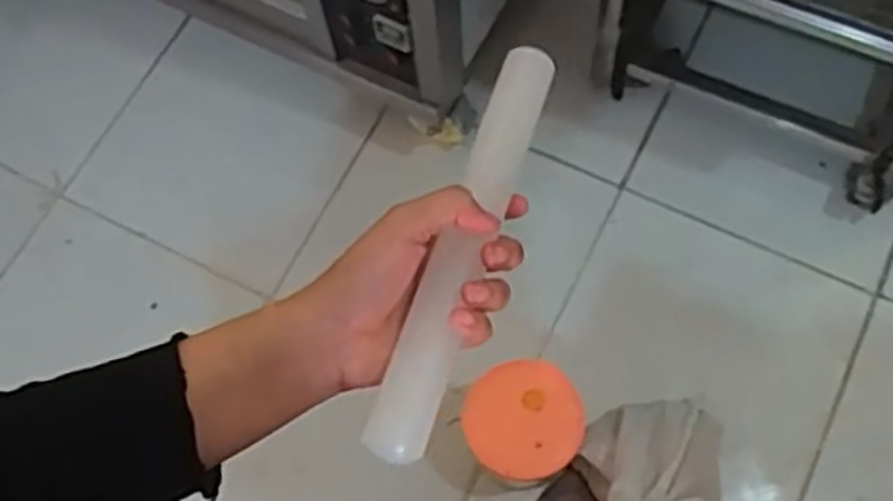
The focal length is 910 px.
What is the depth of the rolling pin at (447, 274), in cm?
42.5
